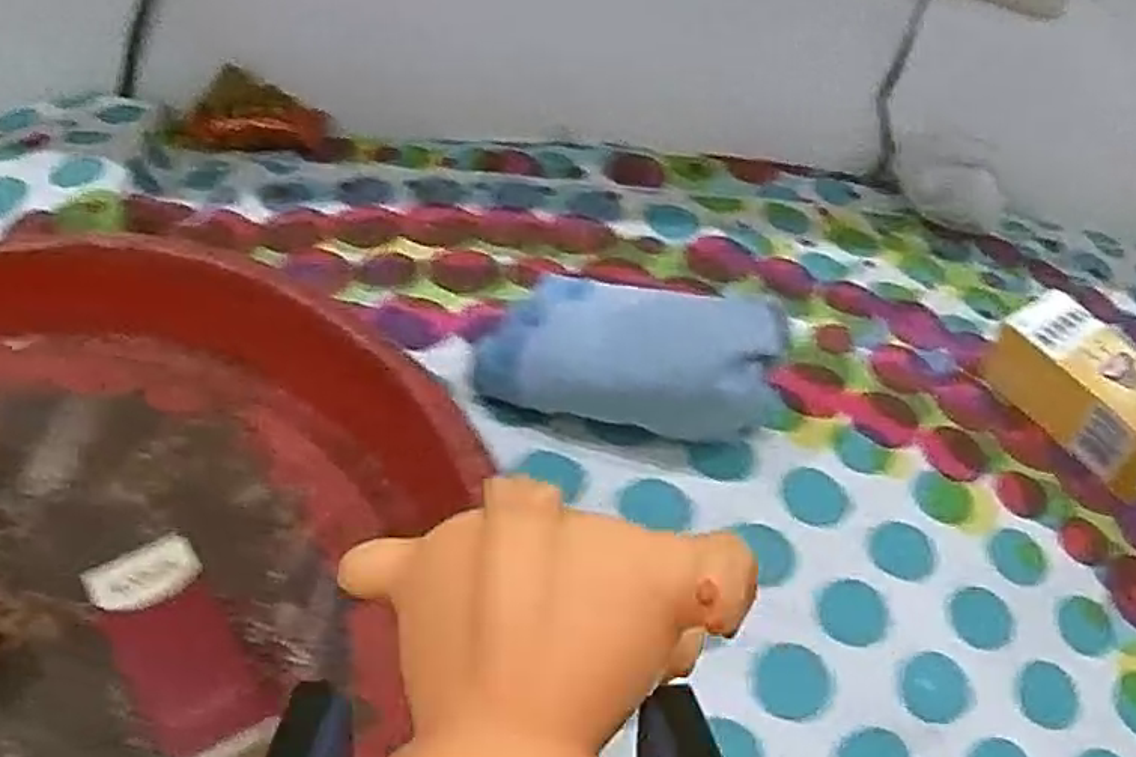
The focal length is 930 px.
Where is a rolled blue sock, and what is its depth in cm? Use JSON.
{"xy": [628, 361], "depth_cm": 27.8}
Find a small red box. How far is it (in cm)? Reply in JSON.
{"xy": [184, 655], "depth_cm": 20.4}
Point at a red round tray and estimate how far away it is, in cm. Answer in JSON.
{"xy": [357, 339], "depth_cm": 26.9}
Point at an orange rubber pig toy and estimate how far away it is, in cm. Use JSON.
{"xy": [507, 745], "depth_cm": 9.8}
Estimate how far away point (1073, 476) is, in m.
0.302
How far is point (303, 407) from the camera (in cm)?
29.9
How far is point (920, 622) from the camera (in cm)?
25.6
